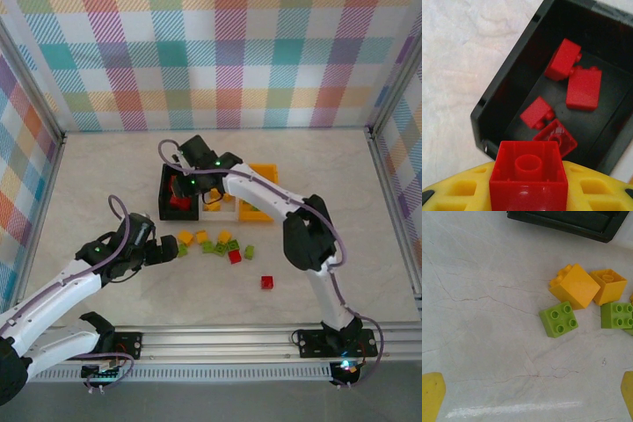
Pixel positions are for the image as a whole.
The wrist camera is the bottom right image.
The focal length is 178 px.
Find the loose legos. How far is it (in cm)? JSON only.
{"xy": [575, 286], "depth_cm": 18.3}
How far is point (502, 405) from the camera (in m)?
0.185
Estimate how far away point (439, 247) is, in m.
0.176
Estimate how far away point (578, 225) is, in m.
0.187
